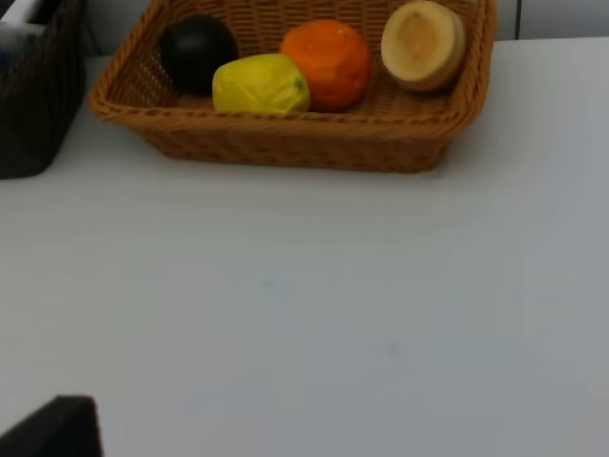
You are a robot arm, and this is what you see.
**Where does the tan basket near <398, 130> sit laterally compared with the fingertips?**
Right 2.8 cm.

**What's the approach distance from the fingertips to the tan basket near <398, 130>?**
Approximately 38.9 cm.

